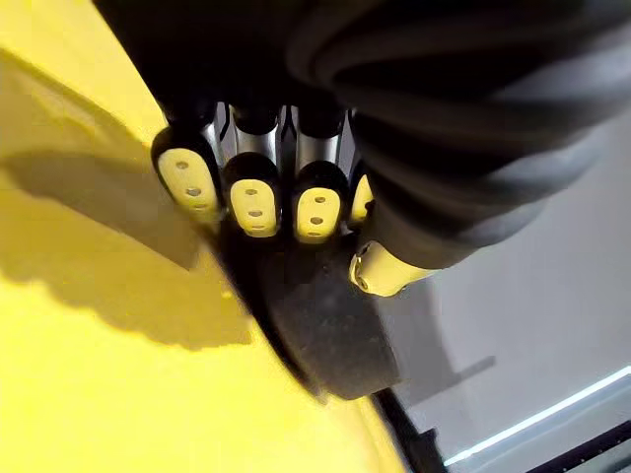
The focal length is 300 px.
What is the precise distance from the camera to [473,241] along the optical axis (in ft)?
0.232

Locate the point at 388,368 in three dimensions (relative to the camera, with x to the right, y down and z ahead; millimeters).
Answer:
(31, 57, 143)

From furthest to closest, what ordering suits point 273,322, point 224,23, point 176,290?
point 273,322, point 176,290, point 224,23

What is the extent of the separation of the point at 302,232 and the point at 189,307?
1.85 inches

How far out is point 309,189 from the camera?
0.098 m

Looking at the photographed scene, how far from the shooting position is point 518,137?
0.048 m

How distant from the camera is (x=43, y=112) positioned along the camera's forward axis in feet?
0.291

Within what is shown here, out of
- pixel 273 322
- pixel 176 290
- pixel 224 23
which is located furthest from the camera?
pixel 273 322

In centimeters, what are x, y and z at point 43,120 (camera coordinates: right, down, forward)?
(-8.1, -3.7, 8.7)

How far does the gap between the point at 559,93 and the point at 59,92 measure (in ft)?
0.470

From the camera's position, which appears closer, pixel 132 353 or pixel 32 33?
pixel 132 353

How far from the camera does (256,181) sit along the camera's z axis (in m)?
0.100

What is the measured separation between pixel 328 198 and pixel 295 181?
18 millimetres

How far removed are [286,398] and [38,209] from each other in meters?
0.097

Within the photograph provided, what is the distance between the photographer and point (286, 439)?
102mm

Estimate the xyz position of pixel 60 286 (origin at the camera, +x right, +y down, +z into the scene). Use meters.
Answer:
(-0.053, 0.008, 0.061)

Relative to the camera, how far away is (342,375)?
0.141 meters

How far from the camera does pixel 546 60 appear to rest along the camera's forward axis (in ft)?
0.142

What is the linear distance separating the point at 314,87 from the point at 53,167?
70mm

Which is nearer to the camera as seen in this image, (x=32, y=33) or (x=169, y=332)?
(x=169, y=332)

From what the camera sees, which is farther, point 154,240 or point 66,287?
point 154,240

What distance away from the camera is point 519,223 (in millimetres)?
72
